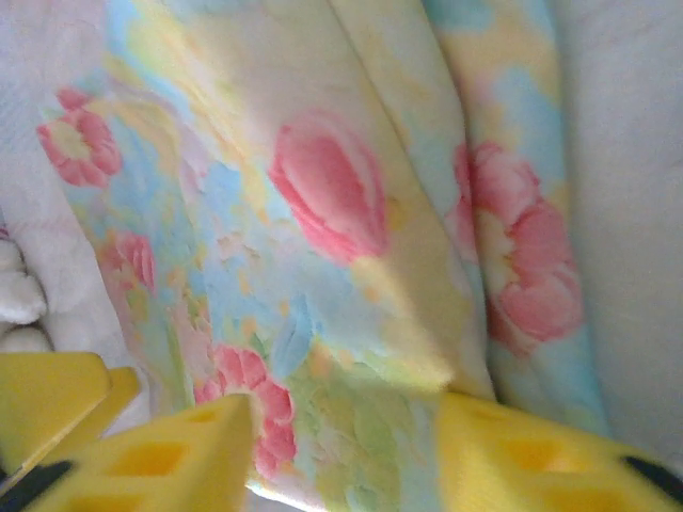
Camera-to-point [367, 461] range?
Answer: Its depth is about 0.106 m.
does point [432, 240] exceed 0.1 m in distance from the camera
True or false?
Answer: False
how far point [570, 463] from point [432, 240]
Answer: Just about 0.045 m.
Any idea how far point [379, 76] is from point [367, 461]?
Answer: I'd say 0.091 m.
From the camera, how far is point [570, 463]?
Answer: It's about 0.067 m away.
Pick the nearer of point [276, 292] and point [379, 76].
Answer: The closer one is point [379, 76].
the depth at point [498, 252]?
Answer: It's roughly 0.091 m from the lens.
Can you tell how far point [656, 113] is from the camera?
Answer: The depth is 0.072 m.
